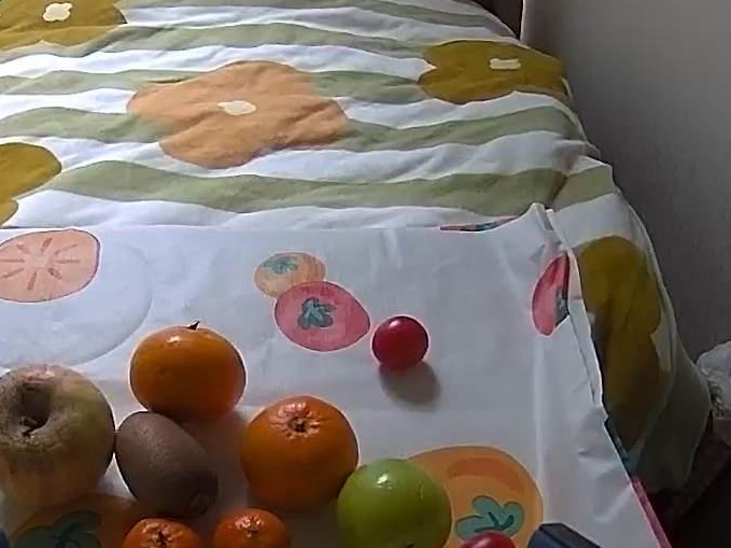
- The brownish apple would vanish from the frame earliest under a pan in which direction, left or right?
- right
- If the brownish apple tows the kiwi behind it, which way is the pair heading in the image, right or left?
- left
